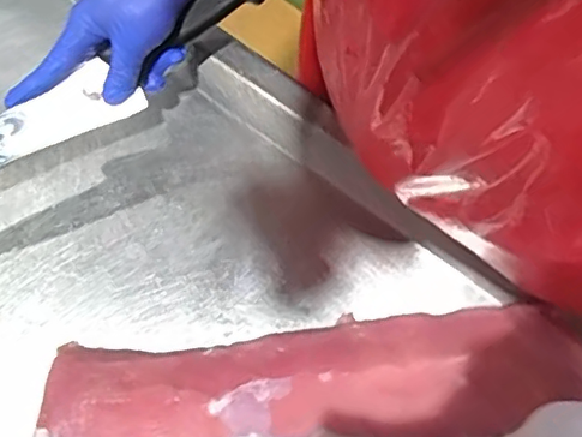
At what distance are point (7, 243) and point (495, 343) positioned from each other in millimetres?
390

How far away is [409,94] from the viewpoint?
1.100 feet

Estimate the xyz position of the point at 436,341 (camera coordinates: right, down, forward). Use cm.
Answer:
(10.7, 9.1, 50.7)

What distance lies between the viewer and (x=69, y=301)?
53.4 cm

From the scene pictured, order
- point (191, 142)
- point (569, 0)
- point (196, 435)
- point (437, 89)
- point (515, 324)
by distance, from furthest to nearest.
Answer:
point (191, 142)
point (515, 324)
point (196, 435)
point (437, 89)
point (569, 0)

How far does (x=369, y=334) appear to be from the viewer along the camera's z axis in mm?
515

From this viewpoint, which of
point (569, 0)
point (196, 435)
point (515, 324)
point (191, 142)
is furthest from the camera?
point (191, 142)

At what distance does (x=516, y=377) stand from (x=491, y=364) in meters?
0.019

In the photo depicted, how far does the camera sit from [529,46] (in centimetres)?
25.3

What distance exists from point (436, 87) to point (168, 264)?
0.300 meters

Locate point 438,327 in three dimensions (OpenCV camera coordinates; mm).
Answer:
(112, 83, 521)

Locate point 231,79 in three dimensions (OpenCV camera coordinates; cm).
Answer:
(-5.2, -11.9, 57.4)

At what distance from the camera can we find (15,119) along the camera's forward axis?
0.497 meters

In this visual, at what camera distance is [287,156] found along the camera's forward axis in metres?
0.569

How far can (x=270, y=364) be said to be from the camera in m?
0.486

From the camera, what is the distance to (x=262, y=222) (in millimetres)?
557

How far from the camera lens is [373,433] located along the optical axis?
466 mm

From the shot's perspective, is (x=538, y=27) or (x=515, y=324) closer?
(x=538, y=27)

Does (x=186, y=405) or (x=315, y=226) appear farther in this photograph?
(x=315, y=226)

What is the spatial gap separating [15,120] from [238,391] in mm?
261

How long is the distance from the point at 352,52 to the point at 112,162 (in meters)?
0.266

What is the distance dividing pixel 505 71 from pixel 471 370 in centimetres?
27.5

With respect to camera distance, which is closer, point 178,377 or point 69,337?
point 178,377
